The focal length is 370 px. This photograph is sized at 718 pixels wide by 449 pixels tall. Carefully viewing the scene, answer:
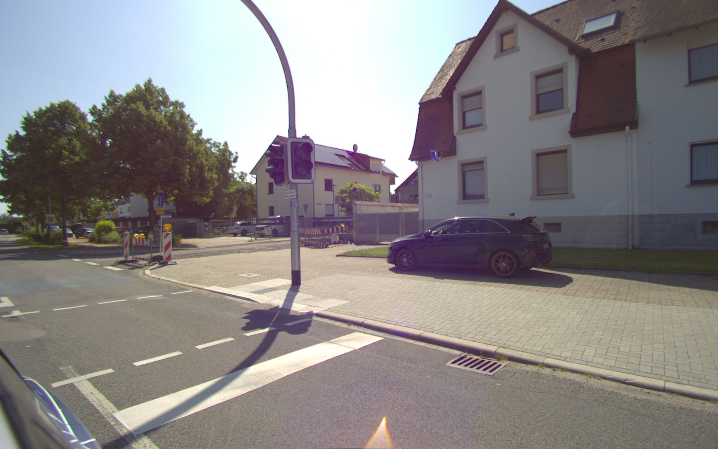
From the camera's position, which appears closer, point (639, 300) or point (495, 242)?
point (639, 300)

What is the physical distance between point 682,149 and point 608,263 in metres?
5.52

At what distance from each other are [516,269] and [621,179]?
7457 millimetres

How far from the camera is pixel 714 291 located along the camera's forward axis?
6520 millimetres

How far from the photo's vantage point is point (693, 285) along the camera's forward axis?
23.4ft

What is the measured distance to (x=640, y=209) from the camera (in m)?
12.4

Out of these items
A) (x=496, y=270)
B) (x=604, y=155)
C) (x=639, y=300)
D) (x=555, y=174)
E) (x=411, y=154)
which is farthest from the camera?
(x=411, y=154)

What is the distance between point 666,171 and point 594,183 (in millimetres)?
1999

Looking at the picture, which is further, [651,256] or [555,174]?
[555,174]

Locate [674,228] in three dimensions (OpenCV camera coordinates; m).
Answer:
(10.14, 0.17, 11.79)

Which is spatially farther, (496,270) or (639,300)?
(496,270)

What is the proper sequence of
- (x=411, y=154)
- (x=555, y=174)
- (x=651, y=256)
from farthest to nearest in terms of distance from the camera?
1. (x=411, y=154)
2. (x=555, y=174)
3. (x=651, y=256)

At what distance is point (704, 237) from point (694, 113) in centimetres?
370

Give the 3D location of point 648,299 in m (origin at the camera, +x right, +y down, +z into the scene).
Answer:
(4.86, 1.22, 6.15)

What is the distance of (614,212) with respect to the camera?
12918 millimetres

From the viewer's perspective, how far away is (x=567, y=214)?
13956 millimetres

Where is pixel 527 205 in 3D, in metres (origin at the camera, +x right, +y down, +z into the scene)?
(6.97, -0.69, 14.96)

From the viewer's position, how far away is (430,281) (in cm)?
860

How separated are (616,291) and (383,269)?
5.70 meters

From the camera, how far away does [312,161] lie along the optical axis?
27.9 feet

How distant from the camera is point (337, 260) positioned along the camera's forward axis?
13581 mm

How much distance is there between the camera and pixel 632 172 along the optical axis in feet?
41.0

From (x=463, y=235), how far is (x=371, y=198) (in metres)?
18.6
